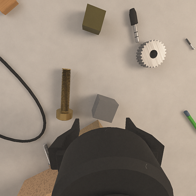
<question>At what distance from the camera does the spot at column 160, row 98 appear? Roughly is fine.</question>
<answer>Roughly 27 centimeters.</answer>
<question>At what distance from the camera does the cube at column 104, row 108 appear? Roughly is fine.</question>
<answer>Roughly 22 centimeters.</answer>
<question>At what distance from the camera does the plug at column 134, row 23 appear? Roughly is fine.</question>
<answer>Roughly 21 centimeters.</answer>
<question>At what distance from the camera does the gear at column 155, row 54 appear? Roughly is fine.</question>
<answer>Roughly 23 centimeters.</answer>
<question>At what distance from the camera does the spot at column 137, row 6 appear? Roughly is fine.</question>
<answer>Roughly 22 centimeters.</answer>
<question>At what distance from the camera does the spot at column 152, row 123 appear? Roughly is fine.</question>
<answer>Roughly 28 centimeters.</answer>
